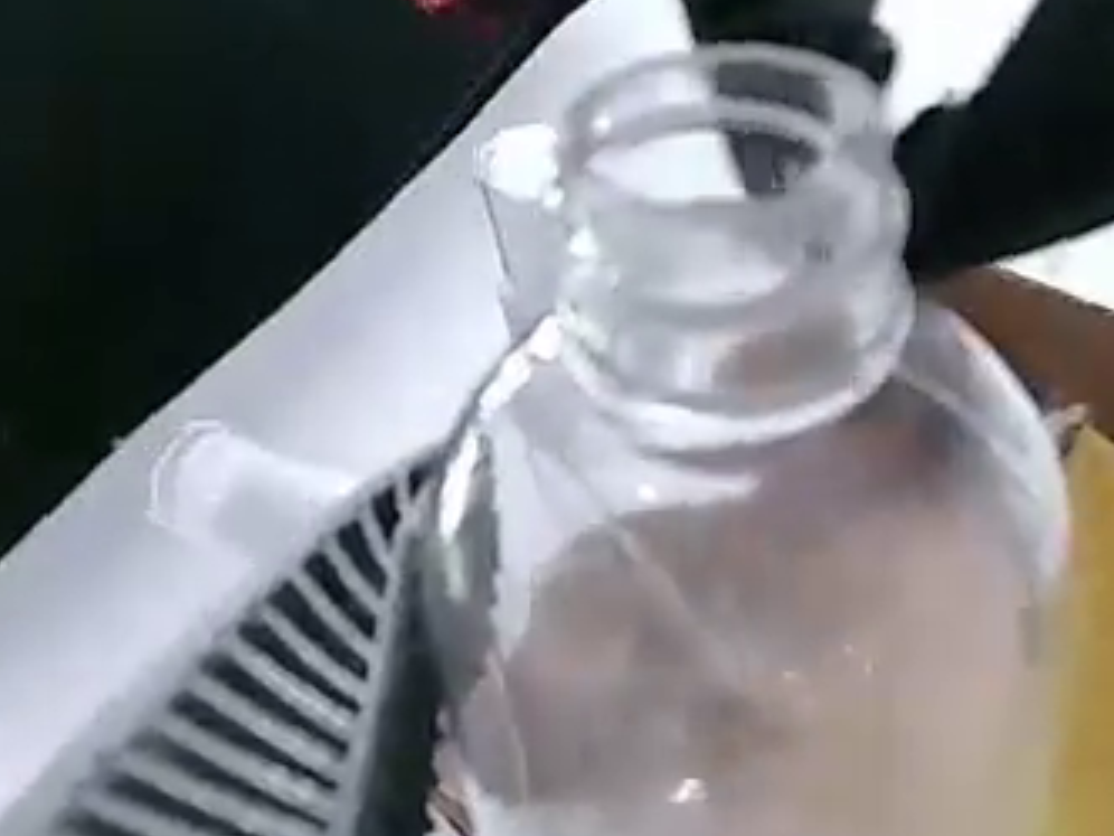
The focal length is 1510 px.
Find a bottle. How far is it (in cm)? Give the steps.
Location: (746, 532)
Edge pixels: (424, 574), (1055, 574)
Span in the image = 1055 - 424 = 631 px
Real span: about 4.2 cm
Depth = focal length * real span / span in the image = 1510 * 4.2 / 631 = 10.1 cm
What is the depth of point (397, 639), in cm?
10.2
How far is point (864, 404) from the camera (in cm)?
9.6
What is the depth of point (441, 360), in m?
0.471
